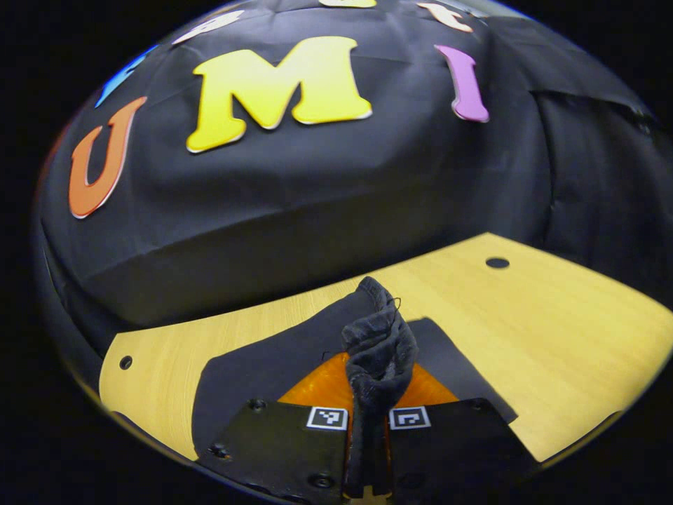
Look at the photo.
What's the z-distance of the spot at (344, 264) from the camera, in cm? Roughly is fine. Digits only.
46
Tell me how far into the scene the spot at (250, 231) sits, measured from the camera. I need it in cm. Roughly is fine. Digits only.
38
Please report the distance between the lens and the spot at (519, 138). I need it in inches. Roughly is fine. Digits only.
15
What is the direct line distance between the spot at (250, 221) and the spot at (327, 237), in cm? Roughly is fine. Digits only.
15
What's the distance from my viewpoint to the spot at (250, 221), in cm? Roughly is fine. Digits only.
37
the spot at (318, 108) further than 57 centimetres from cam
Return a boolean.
False
